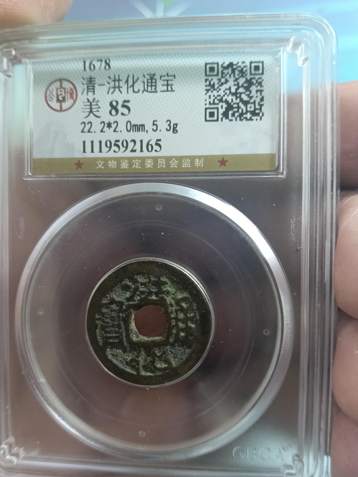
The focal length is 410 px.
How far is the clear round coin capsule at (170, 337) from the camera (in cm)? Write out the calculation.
Opposite edges: (14, 320), (293, 320)
True size ≈ 5.0 cm
Apparent size = 293 - 14 = 279 px
Depth = focal length · true size / apparent size = 410 · 5.0 / 279 = 7.3 cm
